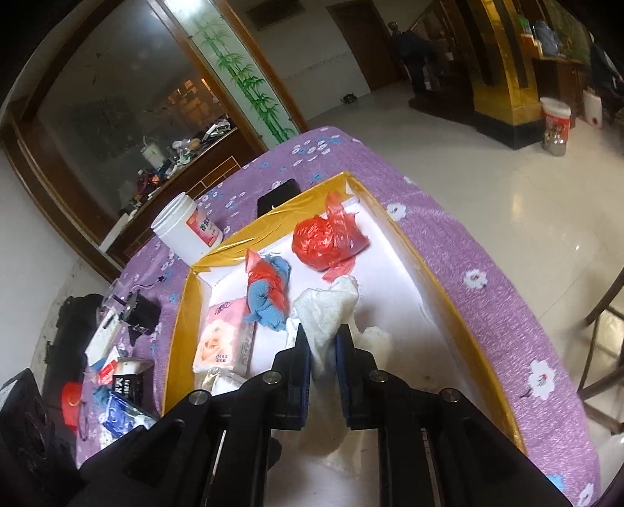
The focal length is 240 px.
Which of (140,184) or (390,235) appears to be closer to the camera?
(390,235)

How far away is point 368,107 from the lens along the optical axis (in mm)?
3241

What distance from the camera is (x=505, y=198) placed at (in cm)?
102.2

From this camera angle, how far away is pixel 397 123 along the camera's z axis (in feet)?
7.57

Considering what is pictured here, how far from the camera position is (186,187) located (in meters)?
1.11

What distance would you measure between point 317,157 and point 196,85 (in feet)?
3.49

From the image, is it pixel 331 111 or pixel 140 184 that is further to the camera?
pixel 331 111

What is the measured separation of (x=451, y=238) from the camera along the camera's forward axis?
179 millimetres

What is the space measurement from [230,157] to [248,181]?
0.69 m

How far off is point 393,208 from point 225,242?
0.20m

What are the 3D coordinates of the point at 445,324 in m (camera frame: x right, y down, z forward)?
(0.077, 0.040, 0.119)

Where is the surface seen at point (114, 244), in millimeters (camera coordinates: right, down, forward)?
(-1304, -80, 1190)

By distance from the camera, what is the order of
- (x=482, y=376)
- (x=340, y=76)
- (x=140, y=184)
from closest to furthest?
(x=482, y=376), (x=140, y=184), (x=340, y=76)

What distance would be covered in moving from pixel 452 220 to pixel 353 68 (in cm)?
469.2

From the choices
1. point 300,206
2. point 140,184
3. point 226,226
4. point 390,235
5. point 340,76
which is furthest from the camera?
point 340,76

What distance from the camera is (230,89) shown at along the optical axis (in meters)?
0.98

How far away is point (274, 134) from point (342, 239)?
4.072 ft

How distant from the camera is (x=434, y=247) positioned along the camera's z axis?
0.18 metres

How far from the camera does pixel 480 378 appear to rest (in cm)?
8.4

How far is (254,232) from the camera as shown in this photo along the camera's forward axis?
275mm

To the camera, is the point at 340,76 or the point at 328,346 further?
the point at 340,76

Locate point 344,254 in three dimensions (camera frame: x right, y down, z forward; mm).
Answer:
(28, 1, 205)

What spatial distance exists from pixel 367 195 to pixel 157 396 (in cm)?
31.7
